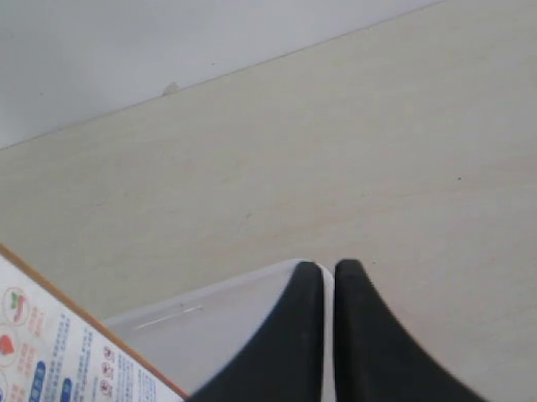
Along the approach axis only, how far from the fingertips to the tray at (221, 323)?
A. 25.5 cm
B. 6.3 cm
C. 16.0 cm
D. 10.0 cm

C.

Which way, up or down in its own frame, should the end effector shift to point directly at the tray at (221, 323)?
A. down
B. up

A.

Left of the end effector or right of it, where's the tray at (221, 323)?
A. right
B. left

B.

